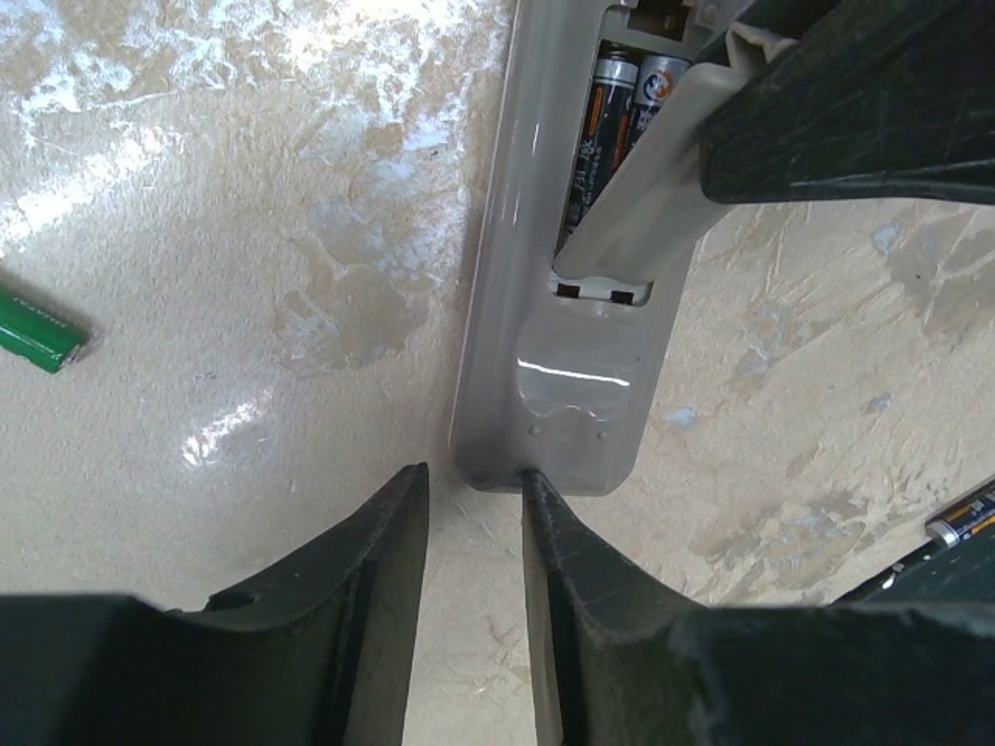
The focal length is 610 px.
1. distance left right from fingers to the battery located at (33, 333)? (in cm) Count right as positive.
-8.9
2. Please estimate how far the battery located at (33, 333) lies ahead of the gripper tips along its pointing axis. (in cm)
0.9
